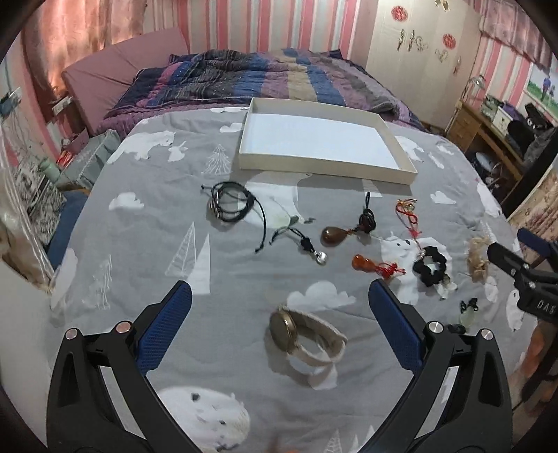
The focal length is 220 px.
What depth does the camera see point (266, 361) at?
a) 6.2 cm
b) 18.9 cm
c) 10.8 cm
b) 18.9 cm

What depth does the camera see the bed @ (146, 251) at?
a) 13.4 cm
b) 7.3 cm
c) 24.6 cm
c) 24.6 cm

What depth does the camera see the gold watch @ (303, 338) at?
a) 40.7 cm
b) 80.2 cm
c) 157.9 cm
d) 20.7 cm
d) 20.7 cm

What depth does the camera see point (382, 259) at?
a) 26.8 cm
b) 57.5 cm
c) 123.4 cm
a) 26.8 cm

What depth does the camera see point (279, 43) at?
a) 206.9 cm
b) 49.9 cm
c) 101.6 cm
a) 206.9 cm

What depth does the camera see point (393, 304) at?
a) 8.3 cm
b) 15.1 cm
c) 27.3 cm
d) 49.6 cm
a) 8.3 cm

